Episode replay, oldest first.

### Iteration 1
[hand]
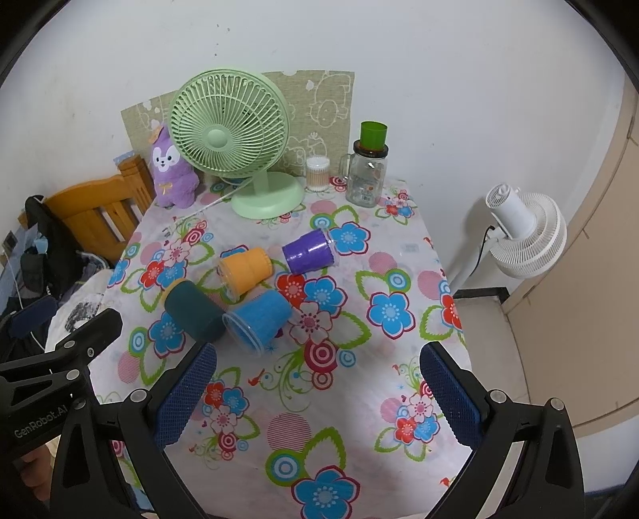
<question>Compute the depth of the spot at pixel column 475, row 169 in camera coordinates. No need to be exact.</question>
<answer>Roughly 59cm</answer>
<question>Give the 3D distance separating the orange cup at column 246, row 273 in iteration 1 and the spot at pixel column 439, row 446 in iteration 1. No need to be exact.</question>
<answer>Roughly 39cm</answer>
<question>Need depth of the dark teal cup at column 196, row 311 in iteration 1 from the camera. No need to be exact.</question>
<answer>Roughly 32cm</answer>

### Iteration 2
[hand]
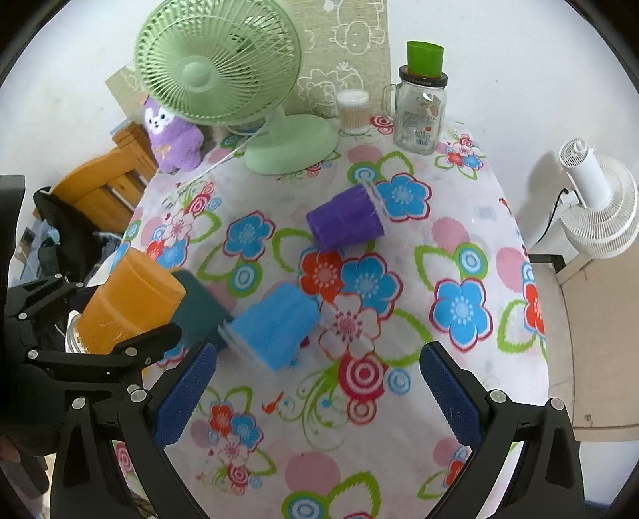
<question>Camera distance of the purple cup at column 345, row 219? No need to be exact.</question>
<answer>Roughly 25cm</answer>
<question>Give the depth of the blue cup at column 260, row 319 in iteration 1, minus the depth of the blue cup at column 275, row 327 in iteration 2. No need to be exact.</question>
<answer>10cm</answer>

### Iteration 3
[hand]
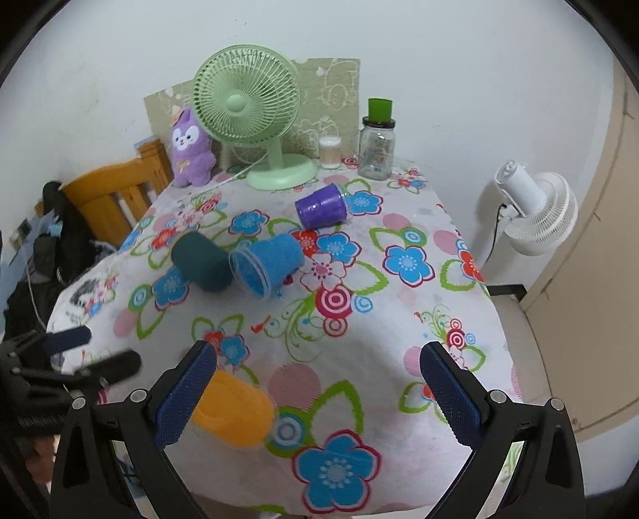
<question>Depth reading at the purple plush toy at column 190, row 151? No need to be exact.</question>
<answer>Roughly 51cm</answer>
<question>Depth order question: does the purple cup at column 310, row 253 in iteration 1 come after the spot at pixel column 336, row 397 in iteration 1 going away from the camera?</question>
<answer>Yep</answer>
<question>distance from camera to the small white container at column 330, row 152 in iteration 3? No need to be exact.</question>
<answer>Roughly 55cm</answer>
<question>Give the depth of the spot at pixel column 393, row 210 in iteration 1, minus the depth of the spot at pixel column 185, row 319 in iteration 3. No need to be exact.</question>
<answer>23cm</answer>
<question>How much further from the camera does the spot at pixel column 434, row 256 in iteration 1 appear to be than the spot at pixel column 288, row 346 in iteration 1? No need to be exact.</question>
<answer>Roughly 11cm</answer>
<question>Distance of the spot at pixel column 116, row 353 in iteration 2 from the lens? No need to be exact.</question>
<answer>Roughly 9cm</answer>
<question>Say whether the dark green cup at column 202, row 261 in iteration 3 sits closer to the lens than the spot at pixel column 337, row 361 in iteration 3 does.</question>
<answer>Nope</answer>
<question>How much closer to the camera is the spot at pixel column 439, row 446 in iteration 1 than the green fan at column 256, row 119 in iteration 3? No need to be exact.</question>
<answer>11cm</answer>
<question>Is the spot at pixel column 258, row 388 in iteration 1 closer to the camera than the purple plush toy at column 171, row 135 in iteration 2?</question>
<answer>Yep</answer>
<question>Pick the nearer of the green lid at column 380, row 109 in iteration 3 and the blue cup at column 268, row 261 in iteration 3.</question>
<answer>The blue cup</answer>
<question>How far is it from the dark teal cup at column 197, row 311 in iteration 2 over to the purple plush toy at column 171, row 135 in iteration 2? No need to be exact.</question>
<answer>Roughly 37cm</answer>
